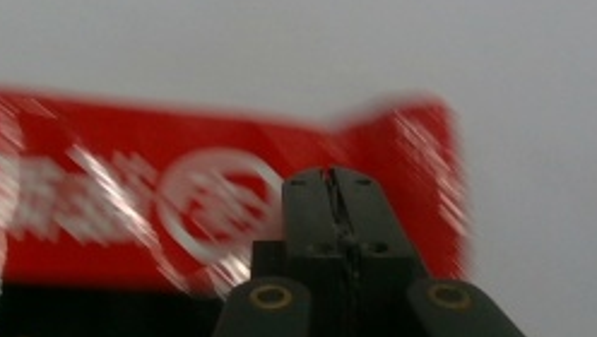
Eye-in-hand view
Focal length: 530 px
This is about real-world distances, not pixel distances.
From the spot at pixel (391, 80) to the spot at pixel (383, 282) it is 12.2 centimetres.
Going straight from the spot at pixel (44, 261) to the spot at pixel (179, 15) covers 9.4 centimetres.
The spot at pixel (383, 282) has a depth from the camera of 8.0 centimetres.
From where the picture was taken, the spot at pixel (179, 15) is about 18.2 centimetres away.
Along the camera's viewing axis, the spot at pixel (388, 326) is 8.0 centimetres out.
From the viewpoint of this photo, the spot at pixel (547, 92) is 20.3 centimetres away.
